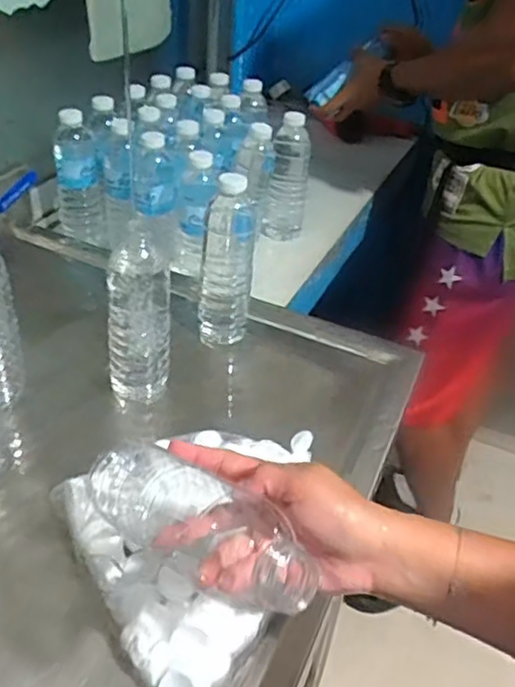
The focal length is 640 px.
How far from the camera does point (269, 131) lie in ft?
2.89

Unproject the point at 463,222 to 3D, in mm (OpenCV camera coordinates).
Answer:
(323, -190, 996)

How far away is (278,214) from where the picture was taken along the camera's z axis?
1.03 meters

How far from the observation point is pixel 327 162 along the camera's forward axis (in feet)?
4.55

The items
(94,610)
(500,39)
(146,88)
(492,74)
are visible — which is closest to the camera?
(94,610)

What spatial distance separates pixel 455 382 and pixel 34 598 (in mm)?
843

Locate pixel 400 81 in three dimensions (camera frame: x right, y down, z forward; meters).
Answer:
(0.229, -0.419, 0.999)

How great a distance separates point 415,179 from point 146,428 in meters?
0.69

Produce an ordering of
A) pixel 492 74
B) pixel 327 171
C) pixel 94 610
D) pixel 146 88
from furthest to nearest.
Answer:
pixel 327 171 > pixel 146 88 > pixel 492 74 > pixel 94 610

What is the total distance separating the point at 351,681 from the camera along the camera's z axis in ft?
4.29

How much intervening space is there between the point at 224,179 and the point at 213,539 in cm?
37.6

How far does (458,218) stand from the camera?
100.2 centimetres

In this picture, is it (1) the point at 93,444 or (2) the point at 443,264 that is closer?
(1) the point at 93,444

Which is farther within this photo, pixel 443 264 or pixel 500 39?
pixel 443 264

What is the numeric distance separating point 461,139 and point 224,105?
1.242 feet

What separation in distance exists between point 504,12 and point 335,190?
0.48 meters

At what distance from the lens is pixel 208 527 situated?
452mm

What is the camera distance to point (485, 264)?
1.00 meters

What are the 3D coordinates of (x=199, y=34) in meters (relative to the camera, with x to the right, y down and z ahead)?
(-0.130, -0.688, 1.387)

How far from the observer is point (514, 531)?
5.624 feet

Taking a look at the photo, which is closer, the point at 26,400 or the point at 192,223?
the point at 26,400

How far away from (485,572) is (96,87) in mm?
894

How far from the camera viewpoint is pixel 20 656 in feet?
1.67
